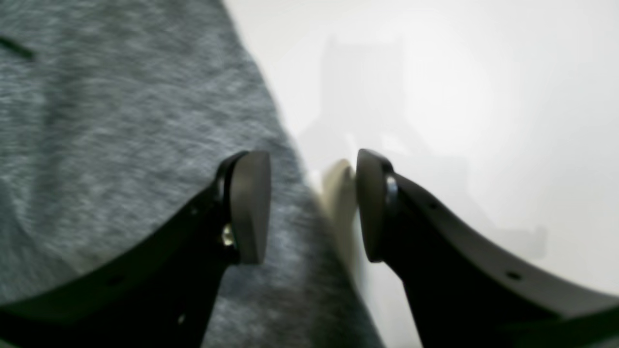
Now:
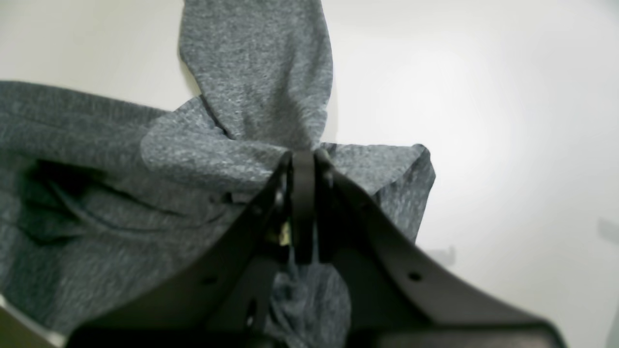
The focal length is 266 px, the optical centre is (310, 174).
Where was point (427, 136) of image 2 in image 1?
out of view
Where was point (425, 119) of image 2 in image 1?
out of view
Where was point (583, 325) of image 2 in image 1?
out of view
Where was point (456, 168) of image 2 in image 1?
out of view
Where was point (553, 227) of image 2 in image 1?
out of view
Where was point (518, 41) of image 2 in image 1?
out of view
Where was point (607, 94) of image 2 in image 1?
out of view
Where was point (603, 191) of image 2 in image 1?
out of view
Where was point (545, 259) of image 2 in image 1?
out of view
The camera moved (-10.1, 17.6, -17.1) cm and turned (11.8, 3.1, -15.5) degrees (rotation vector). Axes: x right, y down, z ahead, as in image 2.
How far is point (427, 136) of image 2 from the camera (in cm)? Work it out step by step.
Match in image 1: out of view, so can't triangulate
Depth by eye ≈ 27.0 cm
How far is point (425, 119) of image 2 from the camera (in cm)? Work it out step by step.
Match in image 1: out of view, so can't triangulate
Depth by eye ≈ 27.3 cm
